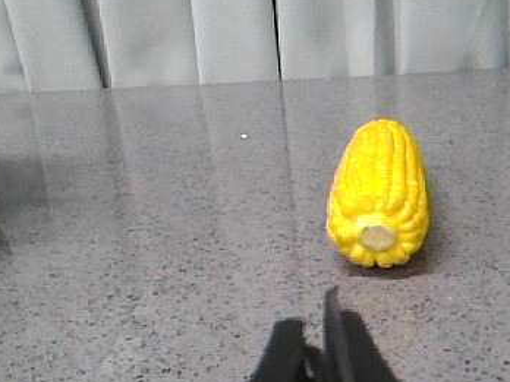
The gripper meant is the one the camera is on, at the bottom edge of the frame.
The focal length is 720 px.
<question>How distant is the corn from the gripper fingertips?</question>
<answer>9.2 inches</answer>
